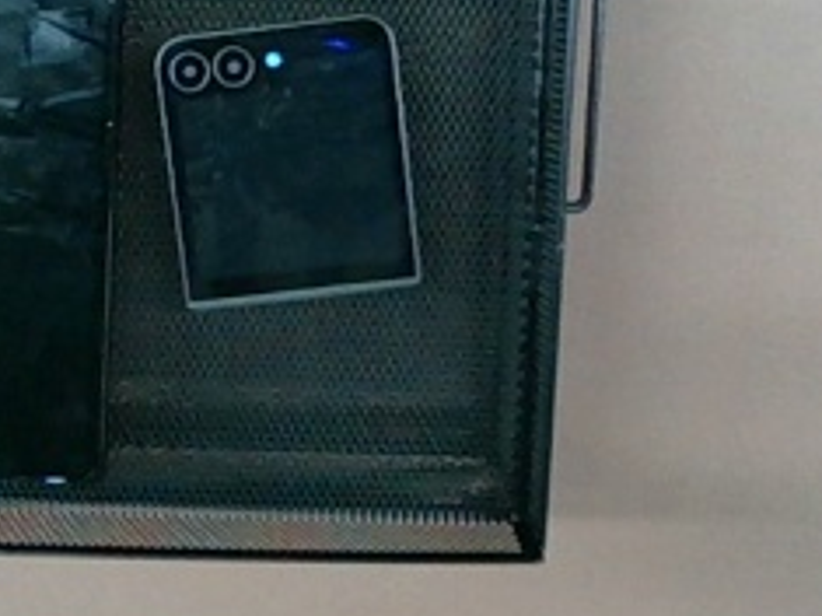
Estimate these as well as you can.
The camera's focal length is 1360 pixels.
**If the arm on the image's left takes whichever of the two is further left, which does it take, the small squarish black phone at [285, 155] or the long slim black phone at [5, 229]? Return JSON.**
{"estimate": "the long slim black phone"}

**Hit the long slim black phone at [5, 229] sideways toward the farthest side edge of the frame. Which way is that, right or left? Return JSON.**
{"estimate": "right"}

